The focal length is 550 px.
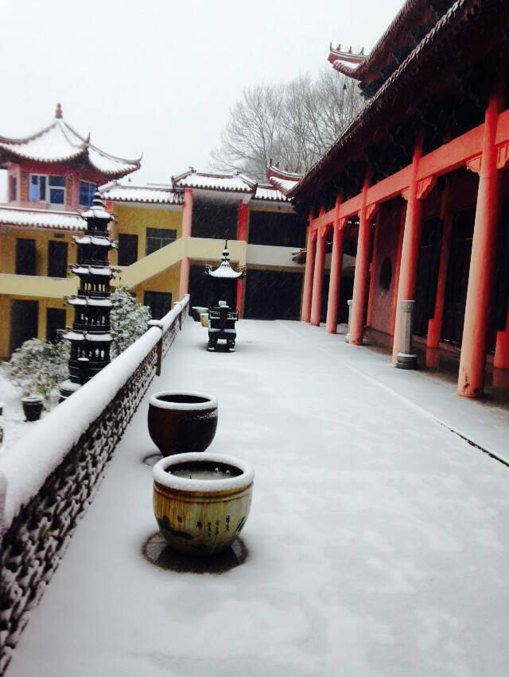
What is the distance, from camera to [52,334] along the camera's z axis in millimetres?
25172

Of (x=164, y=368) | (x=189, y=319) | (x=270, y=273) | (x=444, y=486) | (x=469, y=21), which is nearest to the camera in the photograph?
(x=444, y=486)

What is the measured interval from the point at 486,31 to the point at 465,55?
0.51 metres

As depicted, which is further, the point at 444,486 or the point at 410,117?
the point at 410,117

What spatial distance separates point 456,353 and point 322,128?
75.9ft

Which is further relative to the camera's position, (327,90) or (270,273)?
(327,90)

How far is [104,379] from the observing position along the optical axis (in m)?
4.03

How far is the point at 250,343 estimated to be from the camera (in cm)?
1304

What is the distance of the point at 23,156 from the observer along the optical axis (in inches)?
944

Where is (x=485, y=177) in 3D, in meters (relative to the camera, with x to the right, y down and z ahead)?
(3.03, -2.11, 7.18)

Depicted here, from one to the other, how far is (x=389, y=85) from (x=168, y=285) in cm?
1718

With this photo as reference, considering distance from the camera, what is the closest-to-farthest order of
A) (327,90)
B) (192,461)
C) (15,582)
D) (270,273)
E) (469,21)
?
(15,582) → (192,461) → (469,21) → (270,273) → (327,90)

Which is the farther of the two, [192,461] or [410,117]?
[410,117]

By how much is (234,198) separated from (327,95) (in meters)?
13.2

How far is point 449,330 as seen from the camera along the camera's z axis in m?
12.6

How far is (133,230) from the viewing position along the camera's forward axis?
79.4ft

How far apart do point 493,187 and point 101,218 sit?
23.3 ft

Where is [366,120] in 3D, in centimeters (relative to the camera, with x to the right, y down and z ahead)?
(199, -388, 974)

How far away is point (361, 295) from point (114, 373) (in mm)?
9386

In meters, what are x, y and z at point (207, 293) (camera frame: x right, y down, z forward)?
(-2.02, -1.95, 23.81)

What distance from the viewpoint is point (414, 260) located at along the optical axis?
32.2ft

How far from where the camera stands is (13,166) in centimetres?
2538

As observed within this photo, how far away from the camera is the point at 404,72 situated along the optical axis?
7.79 metres
